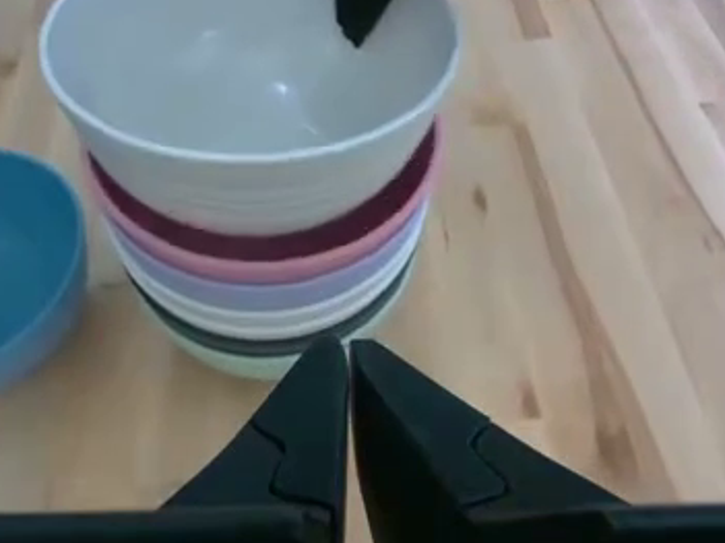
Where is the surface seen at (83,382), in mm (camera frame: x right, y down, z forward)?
(-159, 63, 370)

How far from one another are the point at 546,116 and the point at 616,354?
193mm

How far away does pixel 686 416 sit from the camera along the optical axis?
1.248 ft

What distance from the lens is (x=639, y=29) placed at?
0.565 metres

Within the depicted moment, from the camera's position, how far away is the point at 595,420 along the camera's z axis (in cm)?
37.6

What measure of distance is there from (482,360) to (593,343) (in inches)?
2.60

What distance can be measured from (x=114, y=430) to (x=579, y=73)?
0.424m

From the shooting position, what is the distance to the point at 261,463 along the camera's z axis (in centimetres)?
6.5

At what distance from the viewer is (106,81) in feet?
0.873

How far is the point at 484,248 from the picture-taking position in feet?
1.429

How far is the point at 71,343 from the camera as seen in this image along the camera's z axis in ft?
1.257

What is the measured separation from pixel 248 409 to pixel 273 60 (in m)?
0.185

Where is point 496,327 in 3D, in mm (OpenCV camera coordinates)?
(77, 32, 404)

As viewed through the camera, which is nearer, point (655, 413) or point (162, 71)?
point (162, 71)

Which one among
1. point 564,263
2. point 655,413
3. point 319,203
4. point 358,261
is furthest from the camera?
point 564,263

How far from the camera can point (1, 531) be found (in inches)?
1.30

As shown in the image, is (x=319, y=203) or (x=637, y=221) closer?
(x=319, y=203)

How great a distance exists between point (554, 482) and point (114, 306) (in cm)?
37.2

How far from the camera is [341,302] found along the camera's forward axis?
0.922 feet

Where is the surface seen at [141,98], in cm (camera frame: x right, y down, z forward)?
(-9.7, -7.6, 28.4)

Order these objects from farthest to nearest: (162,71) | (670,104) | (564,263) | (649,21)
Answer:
1. (649,21)
2. (670,104)
3. (564,263)
4. (162,71)

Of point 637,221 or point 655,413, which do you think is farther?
point 637,221

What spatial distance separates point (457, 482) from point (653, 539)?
0.028 metres
